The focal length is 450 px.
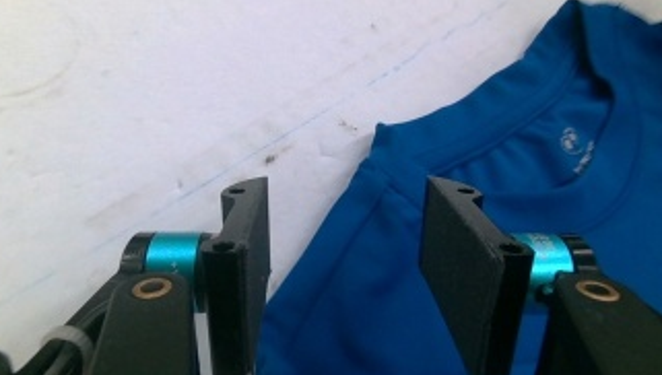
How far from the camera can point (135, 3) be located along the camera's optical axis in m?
0.174

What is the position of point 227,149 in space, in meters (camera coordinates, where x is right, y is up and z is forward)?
(-0.034, 0.013, 0.147)

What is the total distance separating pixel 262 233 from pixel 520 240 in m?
0.051

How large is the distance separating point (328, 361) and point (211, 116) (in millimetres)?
89

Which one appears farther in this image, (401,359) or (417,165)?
(417,165)

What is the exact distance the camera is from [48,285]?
11.3 centimetres

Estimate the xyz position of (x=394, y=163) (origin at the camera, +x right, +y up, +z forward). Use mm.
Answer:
(20, 7, 142)

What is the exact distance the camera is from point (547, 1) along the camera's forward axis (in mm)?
233

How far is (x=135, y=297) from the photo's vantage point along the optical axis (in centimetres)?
6.5

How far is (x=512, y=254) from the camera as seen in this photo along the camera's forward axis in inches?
2.90

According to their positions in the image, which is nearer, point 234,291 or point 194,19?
point 234,291

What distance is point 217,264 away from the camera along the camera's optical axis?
7.5 cm

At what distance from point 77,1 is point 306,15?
3.49 inches

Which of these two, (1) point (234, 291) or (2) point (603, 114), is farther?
(2) point (603, 114)

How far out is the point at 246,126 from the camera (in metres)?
0.154

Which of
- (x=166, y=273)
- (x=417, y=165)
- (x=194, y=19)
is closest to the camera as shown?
(x=166, y=273)

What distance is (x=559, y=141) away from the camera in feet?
0.571

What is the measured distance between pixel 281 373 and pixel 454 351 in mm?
49

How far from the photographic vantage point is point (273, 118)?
0.158m

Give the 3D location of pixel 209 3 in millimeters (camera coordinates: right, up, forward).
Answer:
(-49, 74, 182)

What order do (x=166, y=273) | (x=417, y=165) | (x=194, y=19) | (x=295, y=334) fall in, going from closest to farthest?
(x=166, y=273) → (x=295, y=334) → (x=417, y=165) → (x=194, y=19)

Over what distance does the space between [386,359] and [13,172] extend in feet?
0.396

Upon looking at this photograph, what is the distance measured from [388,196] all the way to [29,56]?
13.1 centimetres
